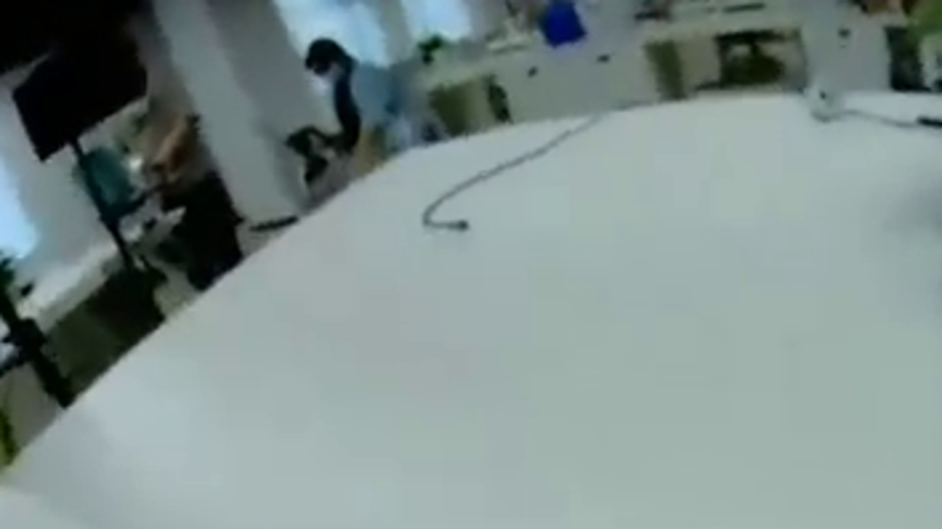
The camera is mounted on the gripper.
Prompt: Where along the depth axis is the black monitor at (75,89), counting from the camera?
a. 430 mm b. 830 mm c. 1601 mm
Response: c. 1601 mm

